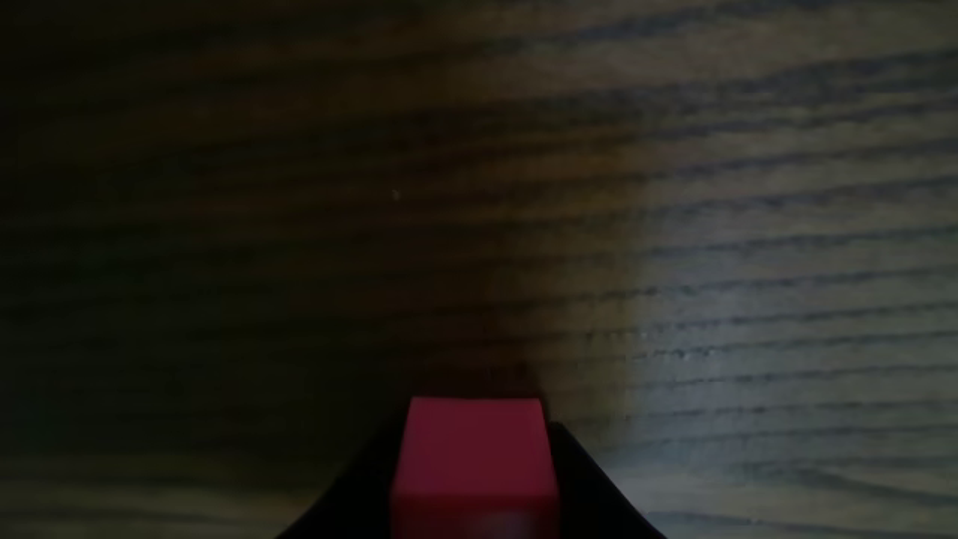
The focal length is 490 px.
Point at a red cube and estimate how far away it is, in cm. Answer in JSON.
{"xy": [473, 484], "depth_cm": 7.3}
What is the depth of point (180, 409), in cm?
9.8
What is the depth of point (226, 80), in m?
0.08
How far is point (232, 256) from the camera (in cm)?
9.0
